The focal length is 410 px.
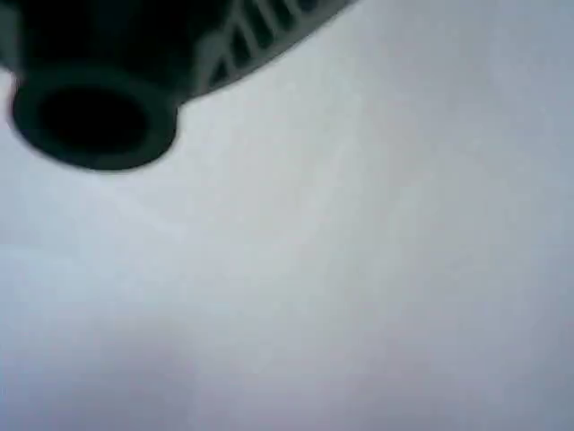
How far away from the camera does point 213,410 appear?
246 millimetres

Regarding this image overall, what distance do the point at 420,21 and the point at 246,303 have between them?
15.5 cm

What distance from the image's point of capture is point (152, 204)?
0.650 feet

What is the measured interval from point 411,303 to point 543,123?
0.10m

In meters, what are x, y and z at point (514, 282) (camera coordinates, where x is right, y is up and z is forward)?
(0.117, -0.037, 0.206)

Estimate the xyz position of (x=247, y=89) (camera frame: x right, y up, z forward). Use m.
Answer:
(-0.015, 0.052, 0.177)

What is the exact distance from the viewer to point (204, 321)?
0.729 feet

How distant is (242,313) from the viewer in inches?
8.64

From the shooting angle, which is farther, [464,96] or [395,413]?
[395,413]

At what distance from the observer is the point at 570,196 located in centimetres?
18.9

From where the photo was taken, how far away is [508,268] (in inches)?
8.01

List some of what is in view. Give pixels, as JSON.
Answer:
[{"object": "sleeve", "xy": [94, 118]}]

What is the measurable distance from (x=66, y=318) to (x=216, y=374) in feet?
0.29

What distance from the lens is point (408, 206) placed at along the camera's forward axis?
0.636 ft

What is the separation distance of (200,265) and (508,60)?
167mm

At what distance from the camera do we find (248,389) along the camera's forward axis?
239 mm
